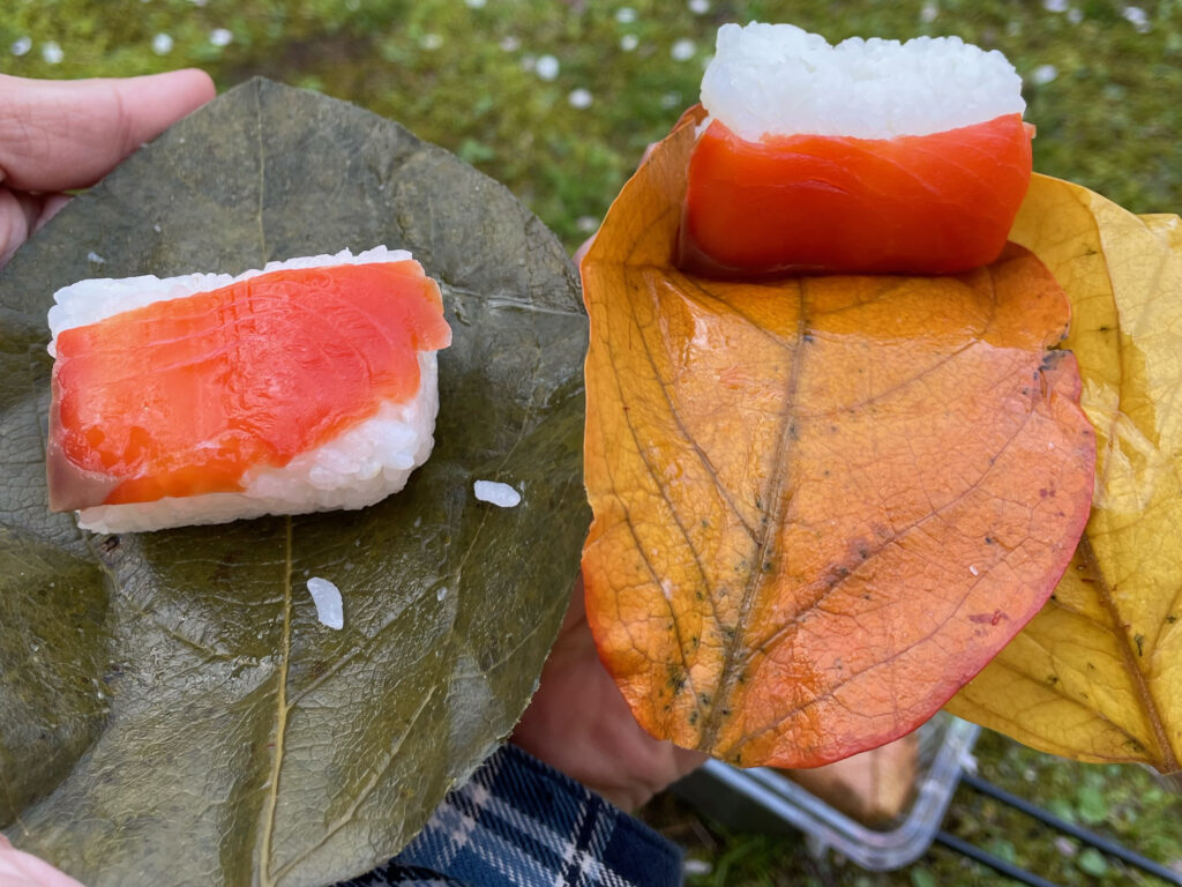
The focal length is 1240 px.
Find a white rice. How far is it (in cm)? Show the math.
Location: (308, 474)
Edge pixels: (50, 345), (411, 470)
Size in pixels = √((411 − 50)² + (470 − 345)²) = 382 px
Real size ≈ 5.3 cm
Depth = focal length × real size ÷ size in pixels = 1240 × 5.3 ÷ 382 = 17.2 cm
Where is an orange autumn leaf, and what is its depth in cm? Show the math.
Location: (814, 485)
Edge pixels: (686, 126), (846, 754)
Size in pixels = √((846 − 686)² + (754 − 126)²) = 648 px
Real size ≈ 7.9 cm
Depth = focal length × real size ÷ size in pixels = 1240 × 7.9 ÷ 648 = 15.1 cm
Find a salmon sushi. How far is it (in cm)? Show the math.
Location: (242, 389)
Edge pixels: (51, 429), (448, 343)
Size in pixels = √((448 − 51)² + (429 − 343)²) = 406 px
Real size ≈ 5.5 cm
Depth = focal length × real size ÷ size in pixels = 1240 × 5.5 ÷ 406 = 16.8 cm
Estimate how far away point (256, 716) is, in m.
0.17
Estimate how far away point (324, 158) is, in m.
0.19
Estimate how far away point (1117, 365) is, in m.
0.17
